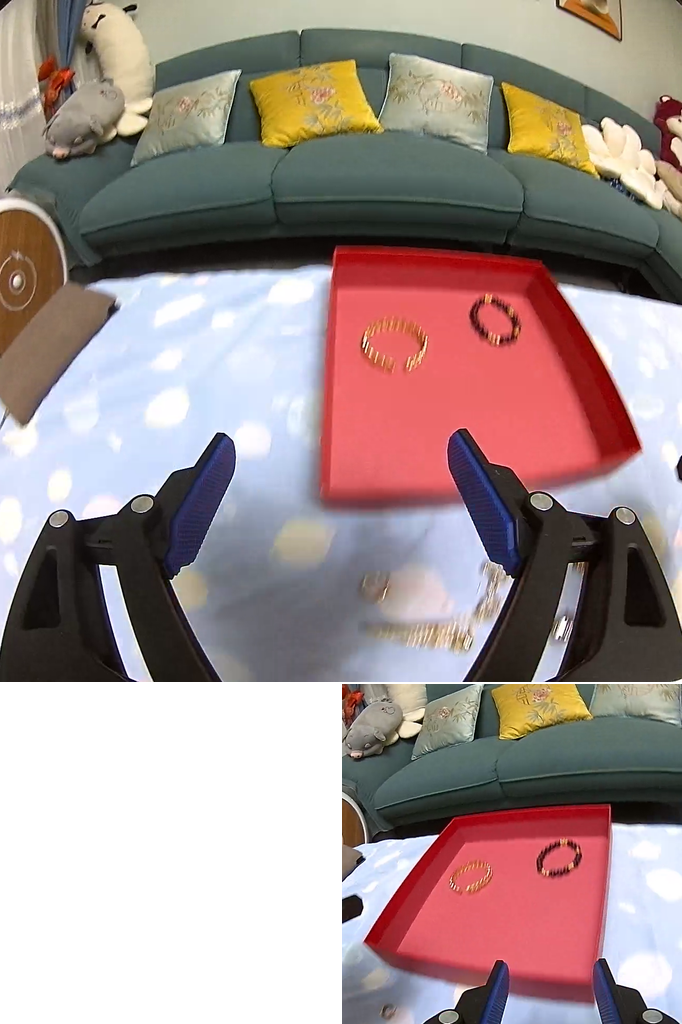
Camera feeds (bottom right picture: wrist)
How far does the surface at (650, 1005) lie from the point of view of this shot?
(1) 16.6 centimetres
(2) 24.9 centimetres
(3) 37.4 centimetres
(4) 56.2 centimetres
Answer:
1
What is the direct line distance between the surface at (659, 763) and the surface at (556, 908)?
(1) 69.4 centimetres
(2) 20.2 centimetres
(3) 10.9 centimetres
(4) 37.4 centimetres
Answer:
1
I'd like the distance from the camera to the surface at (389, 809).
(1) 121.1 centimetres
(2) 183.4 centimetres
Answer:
1
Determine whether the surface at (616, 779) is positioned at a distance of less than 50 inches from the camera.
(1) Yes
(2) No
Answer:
1
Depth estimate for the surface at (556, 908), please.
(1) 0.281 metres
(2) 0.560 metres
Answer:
1
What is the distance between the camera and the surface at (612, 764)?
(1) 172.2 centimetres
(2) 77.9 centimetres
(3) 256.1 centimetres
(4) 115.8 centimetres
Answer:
2
